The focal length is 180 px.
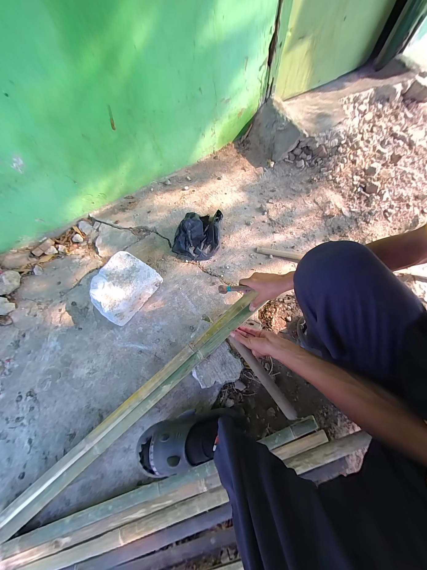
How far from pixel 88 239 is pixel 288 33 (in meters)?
1.25

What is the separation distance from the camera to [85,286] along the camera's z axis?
768 millimetres

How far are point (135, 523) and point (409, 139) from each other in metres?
1.90

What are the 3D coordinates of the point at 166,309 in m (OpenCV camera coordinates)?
(-0.180, 0.092, 0.693)

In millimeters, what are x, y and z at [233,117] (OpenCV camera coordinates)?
(93, -801, 868)

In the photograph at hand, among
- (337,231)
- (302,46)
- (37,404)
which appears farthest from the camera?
(302,46)

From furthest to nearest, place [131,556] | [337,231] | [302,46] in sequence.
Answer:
[302,46]
[337,231]
[131,556]

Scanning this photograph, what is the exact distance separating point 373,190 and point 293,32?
0.76 meters

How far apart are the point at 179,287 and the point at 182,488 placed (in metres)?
0.58

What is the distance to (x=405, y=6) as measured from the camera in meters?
0.99

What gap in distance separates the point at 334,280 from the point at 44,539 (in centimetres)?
93.6

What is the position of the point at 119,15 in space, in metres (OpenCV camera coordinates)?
(-0.282, -0.806, 0.543)

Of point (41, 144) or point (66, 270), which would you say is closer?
point (41, 144)

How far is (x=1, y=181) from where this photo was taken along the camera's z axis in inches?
25.26

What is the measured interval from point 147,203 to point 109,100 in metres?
0.36

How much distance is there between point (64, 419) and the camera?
0.59m

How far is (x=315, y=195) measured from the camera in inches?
33.38

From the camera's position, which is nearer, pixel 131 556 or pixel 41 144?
pixel 131 556

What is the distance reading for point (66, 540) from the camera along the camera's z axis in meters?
0.47

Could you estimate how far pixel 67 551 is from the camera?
0.46m

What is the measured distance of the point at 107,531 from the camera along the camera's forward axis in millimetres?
461

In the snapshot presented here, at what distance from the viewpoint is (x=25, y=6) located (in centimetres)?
44.1
